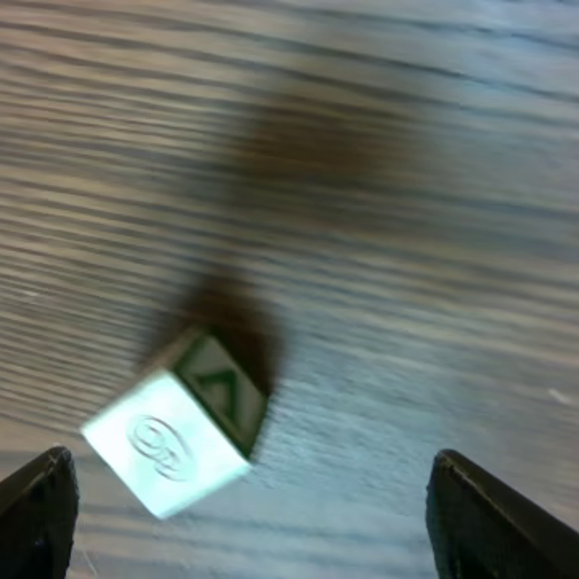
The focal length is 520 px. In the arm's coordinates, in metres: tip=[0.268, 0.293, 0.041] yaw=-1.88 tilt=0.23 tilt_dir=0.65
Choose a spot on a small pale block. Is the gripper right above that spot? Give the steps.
Small pale block: pixel (177, 422)
Spot straight below the gripper: (284, 366)
Offset right in the picture ≈ -0.020 m
Offset up in the picture ≈ -0.001 m
Picture right, in the arm's axes = (cos(yaw), sin(yaw)) = (cos(-1.88), sin(-1.88)) = (-0.304, -0.953)
Picture up, in the arm's axes = (-sin(yaw), cos(yaw)) = (0.953, -0.304)
Move = offset right × picture right + offset up × picture up = -0.020 × (-0.304, -0.953) + (-0.001) × (0.953, -0.304) = (0.005, 0.019) m
Target = tip + move = (0.268, 0.293) + (0.005, 0.019) = (0.273, 0.312) m
Distance to move = √(0.005² + 0.019²) = 0.01965 m
Lined up (within 0.02 m)? 0.01965 < 0.02, so yes
